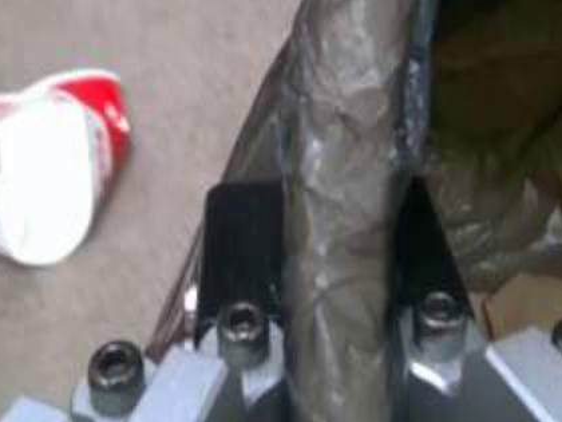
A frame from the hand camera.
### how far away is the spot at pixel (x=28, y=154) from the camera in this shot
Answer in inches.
18.0

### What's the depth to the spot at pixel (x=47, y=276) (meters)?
0.462

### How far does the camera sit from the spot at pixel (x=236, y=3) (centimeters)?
60.6

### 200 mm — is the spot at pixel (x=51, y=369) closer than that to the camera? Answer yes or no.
No.

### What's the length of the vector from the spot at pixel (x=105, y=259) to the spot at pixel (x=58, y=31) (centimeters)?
18.5

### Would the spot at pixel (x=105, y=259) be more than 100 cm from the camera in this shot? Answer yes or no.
No.

